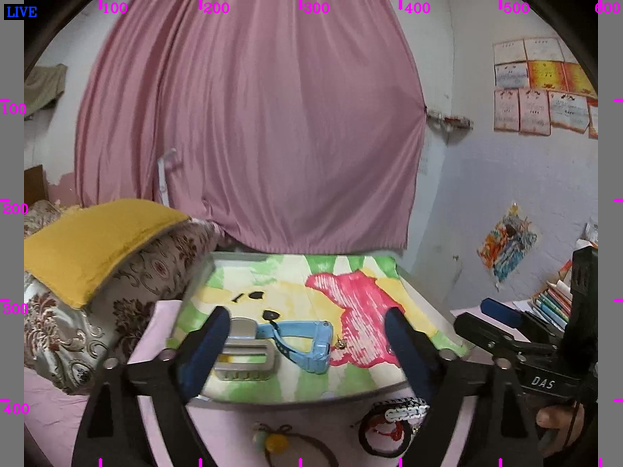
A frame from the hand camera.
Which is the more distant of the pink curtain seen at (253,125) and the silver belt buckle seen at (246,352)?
the pink curtain
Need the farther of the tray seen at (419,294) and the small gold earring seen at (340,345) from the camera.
the tray
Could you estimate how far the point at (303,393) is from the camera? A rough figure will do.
7 inches
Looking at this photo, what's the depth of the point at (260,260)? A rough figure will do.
14 inches
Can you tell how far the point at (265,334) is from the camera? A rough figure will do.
9 inches
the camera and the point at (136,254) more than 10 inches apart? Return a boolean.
true
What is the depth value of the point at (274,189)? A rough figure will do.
46 inches
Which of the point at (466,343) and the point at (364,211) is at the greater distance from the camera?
the point at (364,211)
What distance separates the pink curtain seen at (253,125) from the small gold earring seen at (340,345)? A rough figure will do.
45 inches
